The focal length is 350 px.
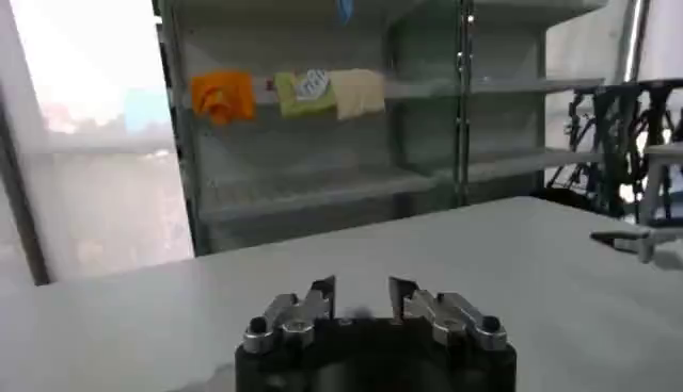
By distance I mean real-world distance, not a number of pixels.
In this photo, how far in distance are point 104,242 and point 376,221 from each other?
1273 millimetres

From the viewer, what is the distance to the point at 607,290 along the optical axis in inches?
17.81

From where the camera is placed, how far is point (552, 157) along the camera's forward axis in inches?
68.67

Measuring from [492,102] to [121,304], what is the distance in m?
1.928

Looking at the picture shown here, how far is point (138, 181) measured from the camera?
1583 millimetres

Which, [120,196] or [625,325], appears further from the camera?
[120,196]

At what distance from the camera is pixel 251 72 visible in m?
1.470

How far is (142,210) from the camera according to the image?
1.615 meters

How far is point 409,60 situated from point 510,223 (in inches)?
44.12

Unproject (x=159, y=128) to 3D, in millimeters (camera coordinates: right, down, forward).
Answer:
(-813, -321, 1556)

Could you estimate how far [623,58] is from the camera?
2.217 metres

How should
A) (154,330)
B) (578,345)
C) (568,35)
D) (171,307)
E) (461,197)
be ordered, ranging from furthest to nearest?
(568,35) > (461,197) > (171,307) > (154,330) > (578,345)

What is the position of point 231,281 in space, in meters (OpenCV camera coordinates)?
(-0.169, 0.123, 0.533)

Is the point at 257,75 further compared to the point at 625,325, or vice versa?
the point at 257,75

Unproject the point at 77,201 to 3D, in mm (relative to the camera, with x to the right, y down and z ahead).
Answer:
(-1166, 6, 1534)

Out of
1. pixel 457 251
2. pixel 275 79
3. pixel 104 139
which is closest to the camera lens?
pixel 457 251

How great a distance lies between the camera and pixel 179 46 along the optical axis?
1357 millimetres

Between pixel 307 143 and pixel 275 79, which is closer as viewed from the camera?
pixel 275 79

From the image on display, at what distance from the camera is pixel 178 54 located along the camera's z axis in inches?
53.17

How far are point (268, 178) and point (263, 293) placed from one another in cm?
106.4

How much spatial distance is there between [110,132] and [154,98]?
0.238m

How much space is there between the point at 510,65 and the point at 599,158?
665 millimetres

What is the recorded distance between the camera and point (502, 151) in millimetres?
1929
